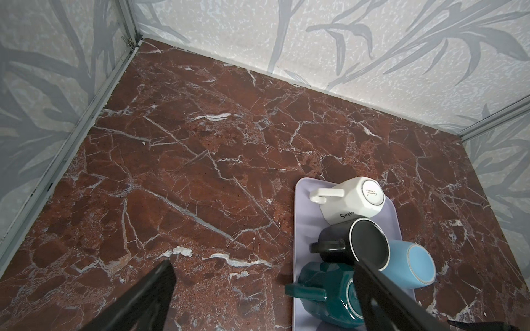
<question>Viewing the camera frame correctly, on which side of the gripper is the white mug at pixel (356, 198), left or right?</question>
<answer>right</answer>
<question>Would the black mug at pixel (354, 239) get closer to the centre if the camera's view shifted left?</question>
<answer>no</answer>
